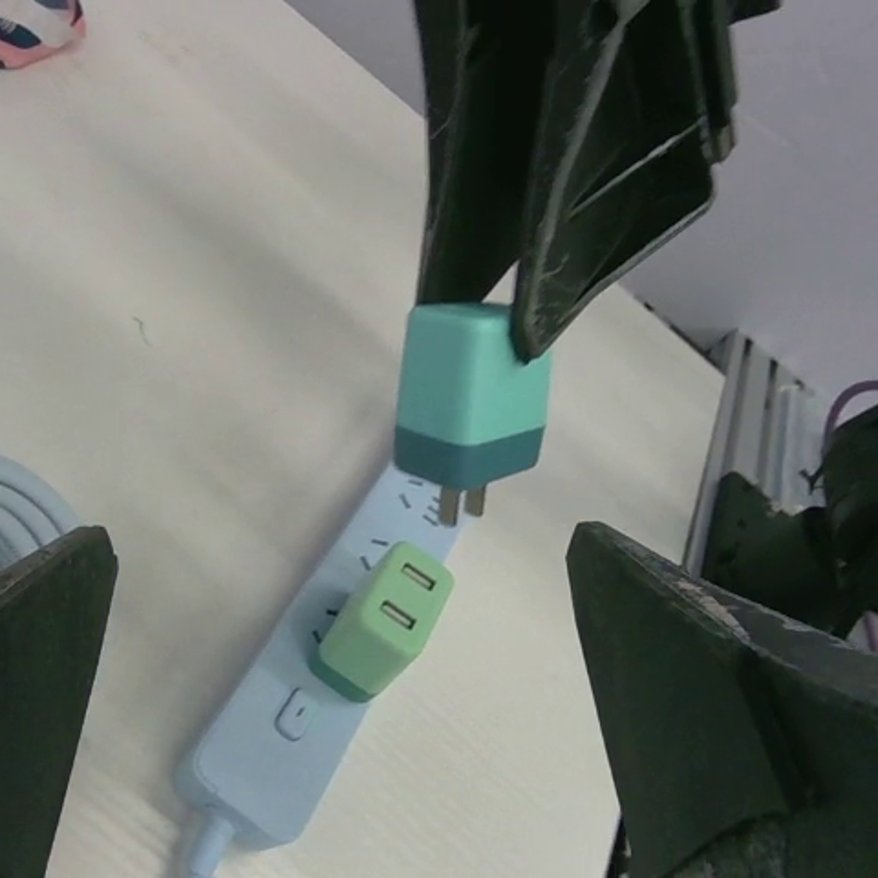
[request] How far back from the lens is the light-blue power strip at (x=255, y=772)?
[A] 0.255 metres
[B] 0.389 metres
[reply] A
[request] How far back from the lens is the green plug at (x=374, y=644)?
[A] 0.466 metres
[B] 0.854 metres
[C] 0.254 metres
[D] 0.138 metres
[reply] C
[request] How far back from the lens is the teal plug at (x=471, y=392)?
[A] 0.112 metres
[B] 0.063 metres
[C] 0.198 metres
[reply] C
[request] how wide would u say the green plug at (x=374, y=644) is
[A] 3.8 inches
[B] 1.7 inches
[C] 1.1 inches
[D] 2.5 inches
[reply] C
